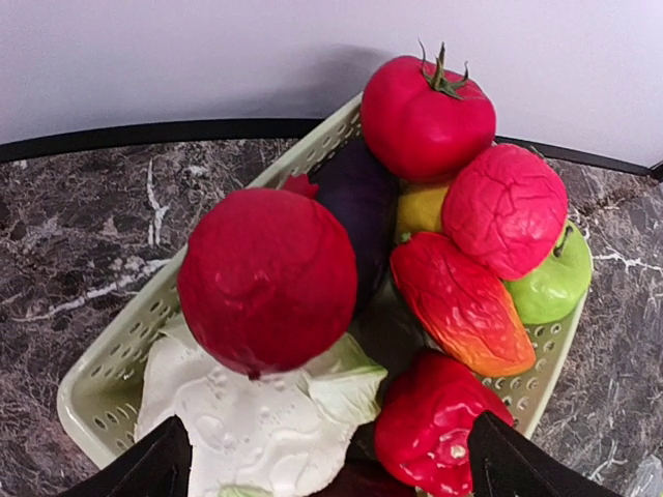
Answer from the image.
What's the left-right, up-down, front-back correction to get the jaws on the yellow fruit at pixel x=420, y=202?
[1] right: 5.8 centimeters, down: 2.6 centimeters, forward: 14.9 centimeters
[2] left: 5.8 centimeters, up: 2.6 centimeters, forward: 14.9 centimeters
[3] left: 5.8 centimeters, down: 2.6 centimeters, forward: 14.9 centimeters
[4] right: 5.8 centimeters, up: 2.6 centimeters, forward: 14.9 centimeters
[4] right: 5.8 centimeters, up: 2.6 centimeters, forward: 14.9 centimeters
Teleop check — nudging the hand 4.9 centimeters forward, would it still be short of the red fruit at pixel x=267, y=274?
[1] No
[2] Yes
[1] No
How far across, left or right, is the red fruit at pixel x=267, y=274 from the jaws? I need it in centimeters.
Left: 2.0 centimeters.
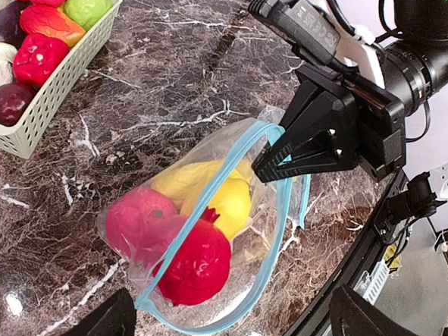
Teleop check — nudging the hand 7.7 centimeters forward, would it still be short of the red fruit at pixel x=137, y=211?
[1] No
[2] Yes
[2] Yes
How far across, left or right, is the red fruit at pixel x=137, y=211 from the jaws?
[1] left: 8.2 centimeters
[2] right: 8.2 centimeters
[1] left: 8.2 centimeters
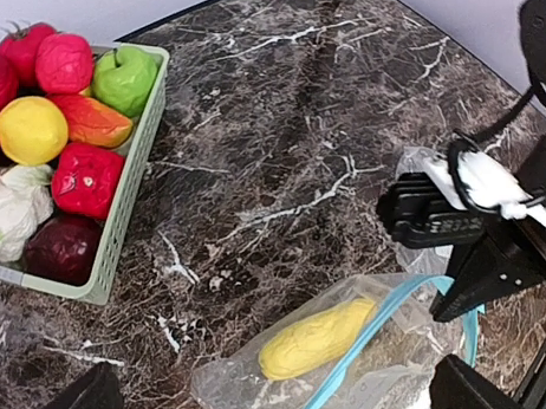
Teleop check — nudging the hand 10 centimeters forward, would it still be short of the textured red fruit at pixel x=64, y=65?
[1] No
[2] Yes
[2] Yes
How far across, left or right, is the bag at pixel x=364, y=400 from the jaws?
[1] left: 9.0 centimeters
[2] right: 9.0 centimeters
[2] right: 9.0 centimeters
